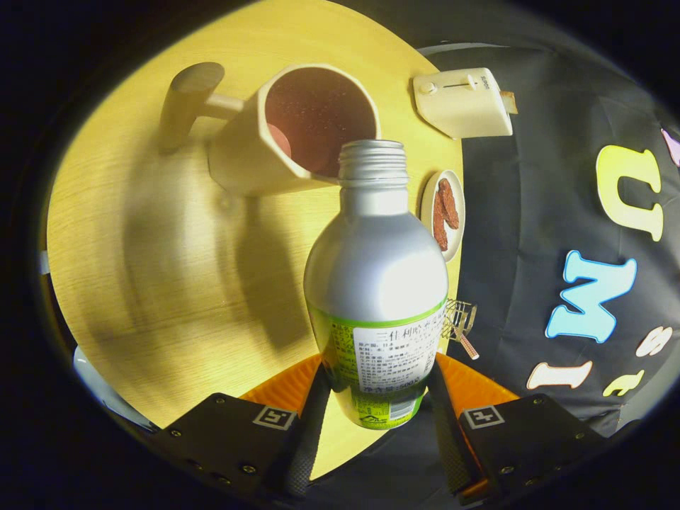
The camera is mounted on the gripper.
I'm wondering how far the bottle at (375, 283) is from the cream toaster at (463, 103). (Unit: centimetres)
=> I'd say 40.8 centimeters.
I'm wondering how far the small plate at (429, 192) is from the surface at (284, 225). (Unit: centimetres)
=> I'd say 26.8 centimeters.
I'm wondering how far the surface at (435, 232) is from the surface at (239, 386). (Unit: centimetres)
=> I'd say 40.1 centimeters.
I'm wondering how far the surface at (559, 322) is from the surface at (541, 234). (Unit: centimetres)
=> I'd say 33.5 centimeters.
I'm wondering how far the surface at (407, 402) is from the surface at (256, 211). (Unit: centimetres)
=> I'd say 20.6 centimeters.
